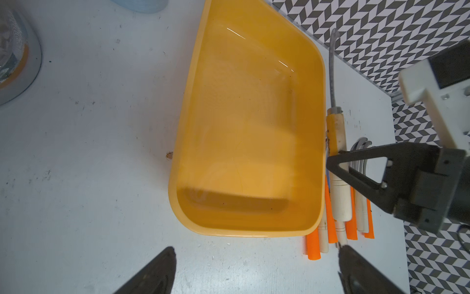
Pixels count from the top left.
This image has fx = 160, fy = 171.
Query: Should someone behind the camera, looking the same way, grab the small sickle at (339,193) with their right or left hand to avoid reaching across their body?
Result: Right.
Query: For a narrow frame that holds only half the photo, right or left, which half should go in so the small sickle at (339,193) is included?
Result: Right.
